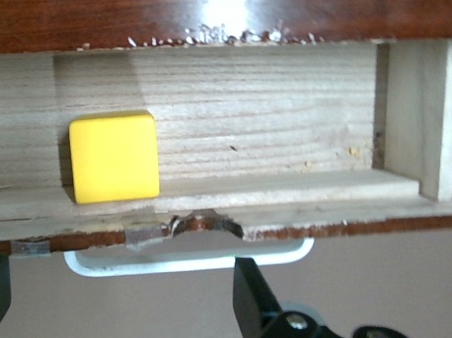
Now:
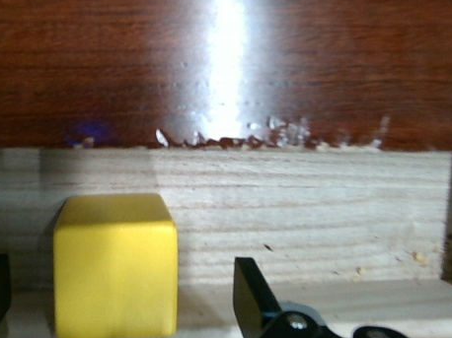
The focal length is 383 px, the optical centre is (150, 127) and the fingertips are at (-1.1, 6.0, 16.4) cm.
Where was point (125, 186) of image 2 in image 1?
[121, 105]
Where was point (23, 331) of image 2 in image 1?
[52, 204]
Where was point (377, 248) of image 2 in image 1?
[320, 146]
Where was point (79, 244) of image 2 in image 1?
[87, 132]
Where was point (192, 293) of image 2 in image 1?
[176, 183]
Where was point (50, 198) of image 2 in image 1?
[65, 117]
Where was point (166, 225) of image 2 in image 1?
[147, 117]
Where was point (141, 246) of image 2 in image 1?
[130, 131]
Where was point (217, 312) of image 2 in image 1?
[193, 190]
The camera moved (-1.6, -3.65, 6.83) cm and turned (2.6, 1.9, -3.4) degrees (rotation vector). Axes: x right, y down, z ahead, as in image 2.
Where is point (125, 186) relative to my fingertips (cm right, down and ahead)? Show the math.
In image 1: (121, 105)
Lens distortion: small
With the camera's turn undone = (121, 105) rotated by (-2.6, -1.9, 3.4) degrees = (109, 120)
Parallax in y = 120 - 186 = -66 px
Pixels from centre = 120 - 127 = -7 px
Depth = (focal length × move down - pixels from centre × move ahead) / parallax = (383 × (-3.65) - (-7) × 6.83) / (-66) = (-1397.95 - (-47.81)) / (-66) = -1350.14 / (-66) = 20.5 cm
Right of the camera = (x - centre x) × depth / focal length = (125 - 150) × 20.5 / 383 = -1.3 cm
Down from the camera = (y - centre y) × depth / focal length = (186 - 127) × 20.5 / 383 = 3.2 cm
Offset = (right, down, depth) - fingertips = (-1.3, 3.2, 20.5) - (-1.1, 6.0, 16.4) = (-0.2, -2.8, 4.1) cm
Would closing now pinch that exact spot? no
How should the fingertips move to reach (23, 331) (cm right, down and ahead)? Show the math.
In image 1: (52, 204)
Lens distortion: small
With the camera's turn undone = (52, 204) rotated by (-2.6, -1.9, 3.4) degrees = (32, 217)
Parallax in y = 217 - 331 = -114 px
Pixels from centre = 217 - 127 = 90 px
Depth = (focal length × move down - pixels from centre × move ahead) / parallax = (383 × (-3.65) - 90 × 6.83) / (-114) = (-1397.95 - 614.7) / (-114) = -2012.65 / (-114) = 17.7 cm
Right of the camera = (x - centre x) × depth / focal length = (23 - 150) × 17.7 / 383 = -5.9 cm
Down from the camera = (y - centre y) × depth / focal length = (331 - 127) × 17.7 / 383 = 9.4 cm
Offset = (right, down, depth) - fingertips = (-5.9, 9.4, 17.7) - (-1.1, 6.0, 16.4) = (-4.8, 3.4, 1.3) cm
Would closing now pinch that exact spot? no
